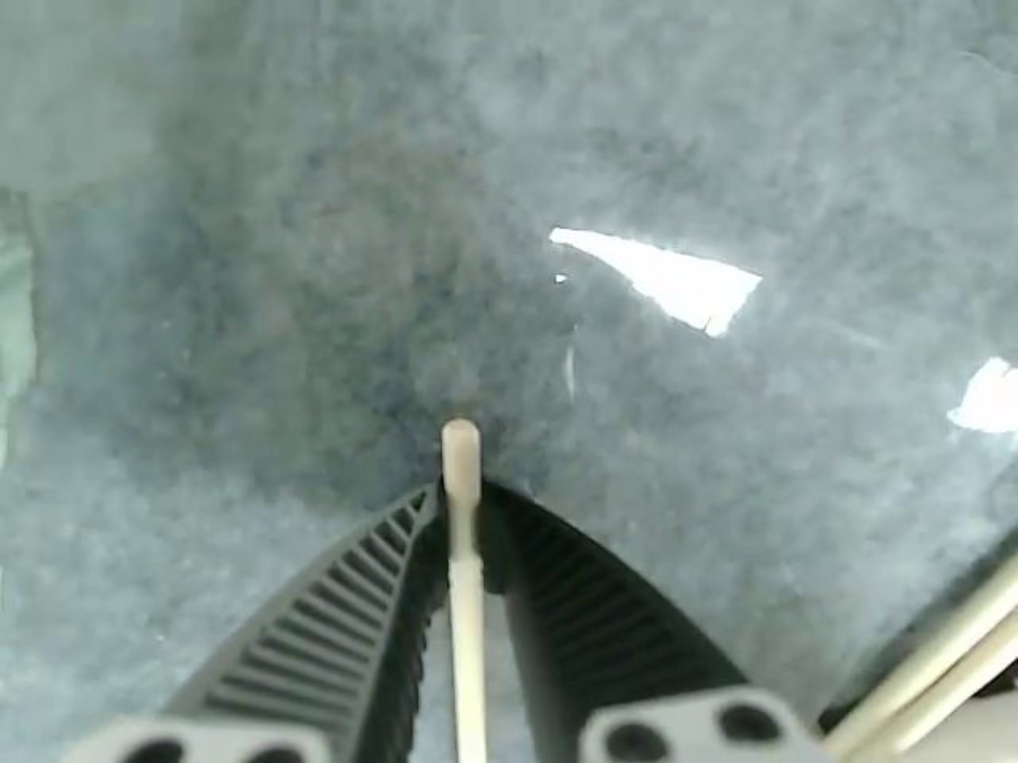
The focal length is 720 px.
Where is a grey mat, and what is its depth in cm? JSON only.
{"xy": [320, 240], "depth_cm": 9.6}
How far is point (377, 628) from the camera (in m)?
0.091
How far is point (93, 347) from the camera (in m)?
0.101
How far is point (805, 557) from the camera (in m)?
0.134
